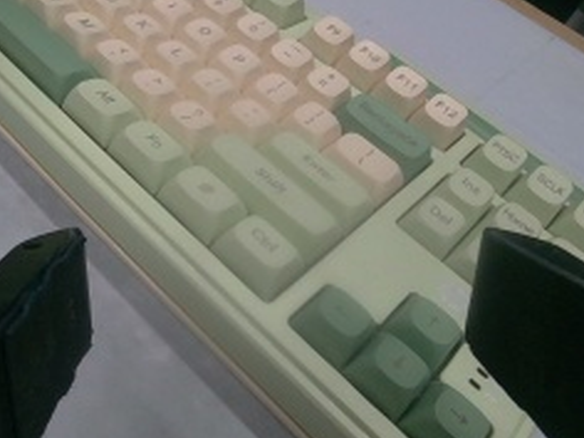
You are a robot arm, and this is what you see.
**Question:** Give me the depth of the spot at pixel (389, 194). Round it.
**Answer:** Around 19 cm

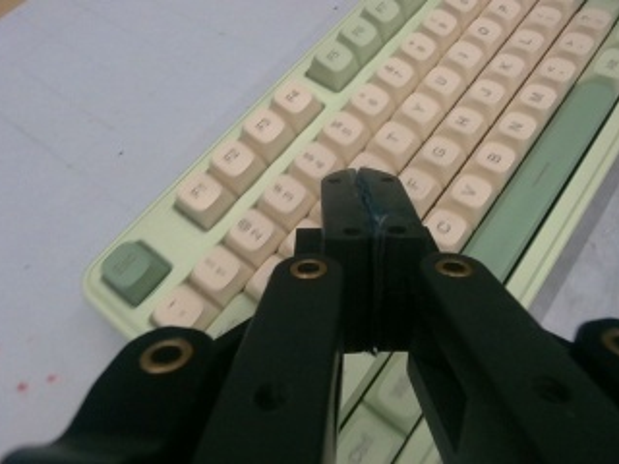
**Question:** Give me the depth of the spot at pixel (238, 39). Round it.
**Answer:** Around 26 cm

